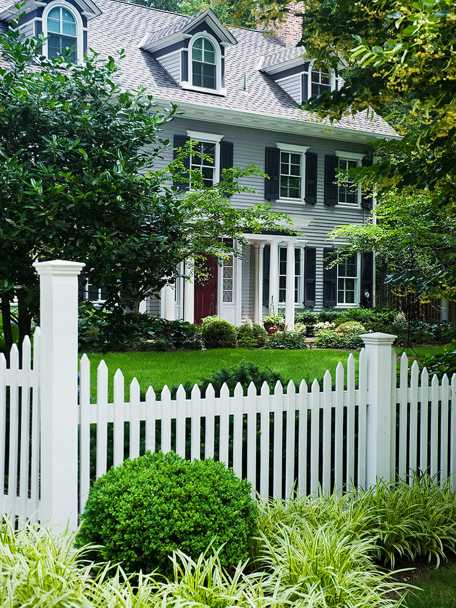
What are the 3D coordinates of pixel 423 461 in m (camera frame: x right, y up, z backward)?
(1.49, -1.20, -5.04)

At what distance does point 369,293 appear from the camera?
68.8 feet

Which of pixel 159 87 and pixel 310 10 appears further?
pixel 159 87

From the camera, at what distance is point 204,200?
12.2 m

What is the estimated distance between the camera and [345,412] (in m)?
5.54

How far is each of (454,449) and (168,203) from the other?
319 centimetres

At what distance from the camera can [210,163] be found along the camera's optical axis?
18.2 meters

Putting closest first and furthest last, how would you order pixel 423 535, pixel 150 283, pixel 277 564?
1. pixel 277 564
2. pixel 423 535
3. pixel 150 283

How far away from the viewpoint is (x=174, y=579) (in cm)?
322

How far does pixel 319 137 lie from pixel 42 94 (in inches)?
614

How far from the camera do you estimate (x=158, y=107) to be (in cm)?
1638

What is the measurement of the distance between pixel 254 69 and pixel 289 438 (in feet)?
60.8

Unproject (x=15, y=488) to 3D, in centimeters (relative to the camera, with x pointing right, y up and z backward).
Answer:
(-139, -121, -432)

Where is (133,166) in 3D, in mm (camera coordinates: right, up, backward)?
(-829, 1213, -5793)

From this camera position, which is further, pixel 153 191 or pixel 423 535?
pixel 153 191

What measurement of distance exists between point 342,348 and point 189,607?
13.3 meters

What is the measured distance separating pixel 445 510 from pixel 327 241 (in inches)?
643

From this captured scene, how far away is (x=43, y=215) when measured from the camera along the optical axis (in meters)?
5.13

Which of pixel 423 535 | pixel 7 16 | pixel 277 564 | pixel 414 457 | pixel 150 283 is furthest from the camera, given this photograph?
pixel 7 16

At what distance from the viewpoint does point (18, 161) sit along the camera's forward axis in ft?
17.8

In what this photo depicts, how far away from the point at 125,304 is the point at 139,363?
5634 millimetres

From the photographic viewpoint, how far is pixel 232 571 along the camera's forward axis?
3812 millimetres

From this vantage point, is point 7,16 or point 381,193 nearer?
point 381,193
